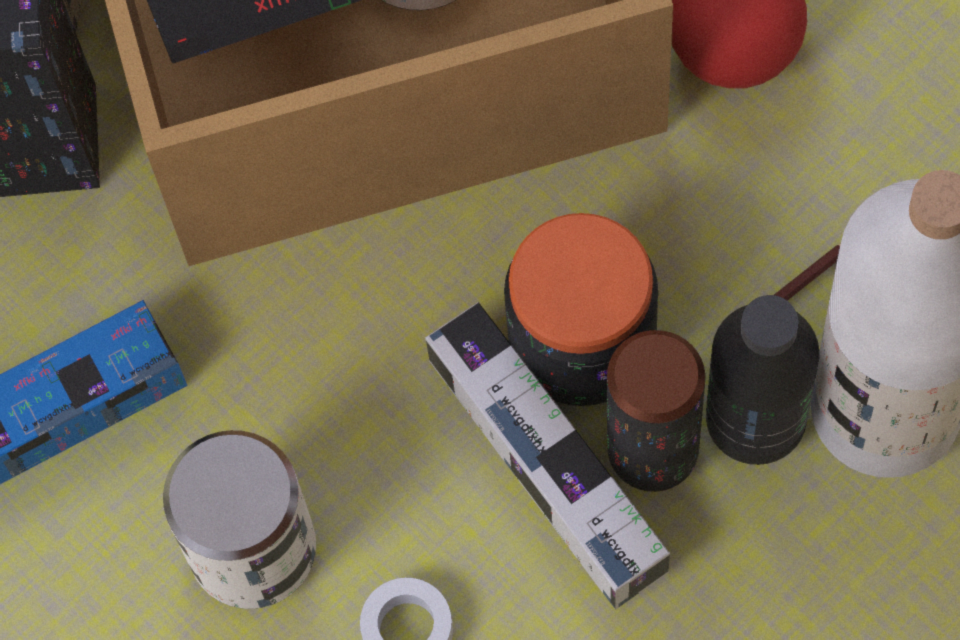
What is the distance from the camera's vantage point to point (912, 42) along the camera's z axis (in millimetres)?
1783

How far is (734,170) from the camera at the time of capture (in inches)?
69.25

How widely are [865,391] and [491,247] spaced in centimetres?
28.1

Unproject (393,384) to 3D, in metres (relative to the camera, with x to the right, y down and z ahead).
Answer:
(-0.051, 0.038, 1.721)

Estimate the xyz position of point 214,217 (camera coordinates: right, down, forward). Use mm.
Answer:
(-154, -59, 1697)

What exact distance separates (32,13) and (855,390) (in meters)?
0.491

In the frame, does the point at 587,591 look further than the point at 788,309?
Yes

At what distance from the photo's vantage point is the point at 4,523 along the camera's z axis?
1.701 m

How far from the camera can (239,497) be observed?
1585 millimetres

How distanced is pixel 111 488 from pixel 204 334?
0.108 metres

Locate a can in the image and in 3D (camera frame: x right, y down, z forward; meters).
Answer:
(240, 518), at (-0.129, 0.107, 1.581)

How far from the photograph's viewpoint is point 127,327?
1.696 meters

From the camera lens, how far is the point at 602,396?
169.4 centimetres

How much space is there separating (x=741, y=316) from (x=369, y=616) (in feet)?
0.897

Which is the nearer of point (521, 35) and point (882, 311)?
point (882, 311)

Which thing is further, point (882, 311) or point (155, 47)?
point (155, 47)

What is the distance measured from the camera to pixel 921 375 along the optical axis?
152.1 cm

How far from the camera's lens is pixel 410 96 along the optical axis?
1623mm
